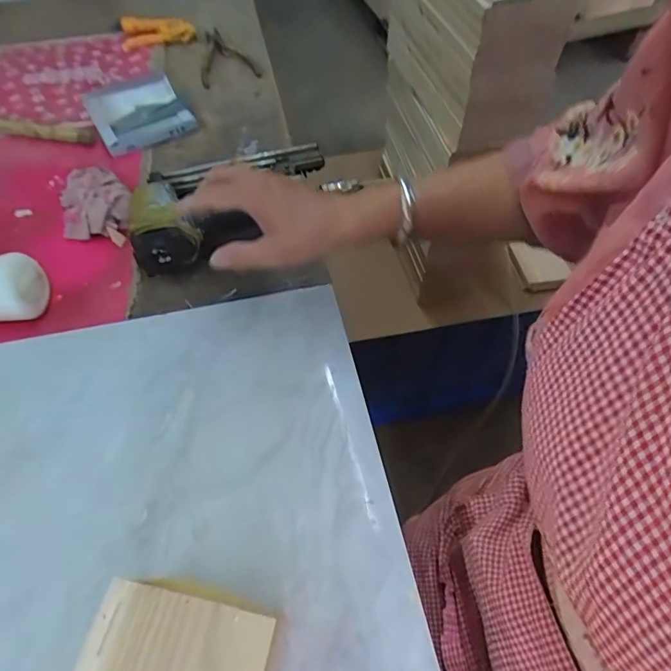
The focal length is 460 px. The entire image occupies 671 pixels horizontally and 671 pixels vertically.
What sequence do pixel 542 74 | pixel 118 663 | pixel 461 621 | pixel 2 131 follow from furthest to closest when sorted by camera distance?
pixel 2 131, pixel 542 74, pixel 461 621, pixel 118 663

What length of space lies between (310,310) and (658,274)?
12.91 inches

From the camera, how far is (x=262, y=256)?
380 mm

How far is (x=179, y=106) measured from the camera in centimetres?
67.6

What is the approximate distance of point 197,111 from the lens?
27.26 inches

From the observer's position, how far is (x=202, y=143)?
63.1 cm

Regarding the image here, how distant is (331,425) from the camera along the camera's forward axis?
1.279 ft

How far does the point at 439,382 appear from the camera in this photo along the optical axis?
1.010m

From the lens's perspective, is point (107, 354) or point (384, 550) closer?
point (384, 550)

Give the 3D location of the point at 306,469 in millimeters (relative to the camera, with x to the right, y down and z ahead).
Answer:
(-23, 107, 368)

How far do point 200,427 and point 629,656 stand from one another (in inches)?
12.62

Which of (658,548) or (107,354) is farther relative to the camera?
(107,354)

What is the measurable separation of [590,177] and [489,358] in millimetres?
710

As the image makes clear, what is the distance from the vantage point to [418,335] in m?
0.814

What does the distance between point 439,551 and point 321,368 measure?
0.198m

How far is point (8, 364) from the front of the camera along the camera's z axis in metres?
0.429

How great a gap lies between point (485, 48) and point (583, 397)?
16.59 inches

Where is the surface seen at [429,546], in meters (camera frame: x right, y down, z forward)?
(0.087, 0.195, 0.428)

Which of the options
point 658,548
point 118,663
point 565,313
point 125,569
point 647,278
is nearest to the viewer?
point 658,548

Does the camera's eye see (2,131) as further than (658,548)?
Yes

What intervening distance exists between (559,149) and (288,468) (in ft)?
1.051

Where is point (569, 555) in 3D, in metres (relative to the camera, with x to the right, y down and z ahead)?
(0.095, 0.090, 0.188)

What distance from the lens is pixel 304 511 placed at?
1.151ft
